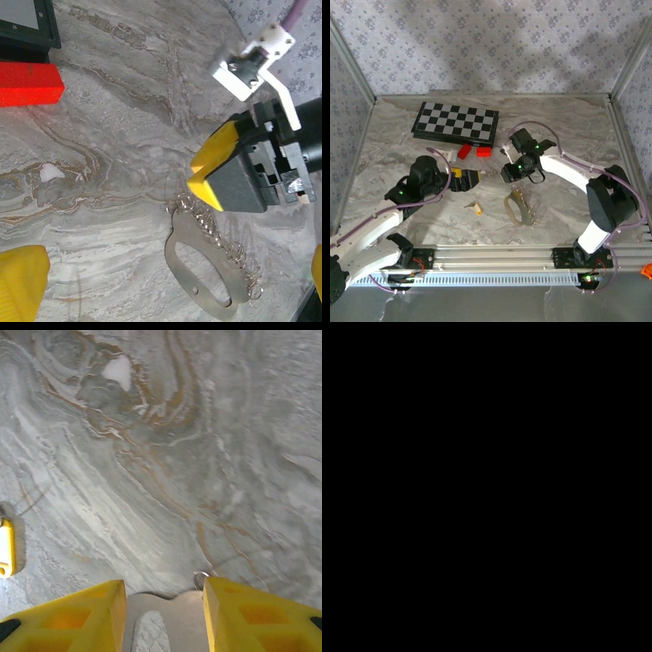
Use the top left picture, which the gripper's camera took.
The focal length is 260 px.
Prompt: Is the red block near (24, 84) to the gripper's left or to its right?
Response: left

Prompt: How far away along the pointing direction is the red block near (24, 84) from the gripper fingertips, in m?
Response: 0.172

